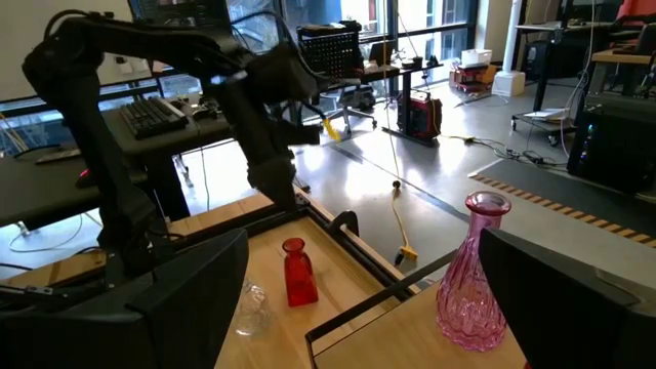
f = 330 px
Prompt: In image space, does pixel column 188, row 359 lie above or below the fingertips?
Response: below

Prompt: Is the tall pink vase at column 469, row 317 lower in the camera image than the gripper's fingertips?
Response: yes

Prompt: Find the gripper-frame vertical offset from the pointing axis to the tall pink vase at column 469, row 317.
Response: 16.2 cm down

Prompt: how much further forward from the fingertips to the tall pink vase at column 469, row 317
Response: 14.1 cm

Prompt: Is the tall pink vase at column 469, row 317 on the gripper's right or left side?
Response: right

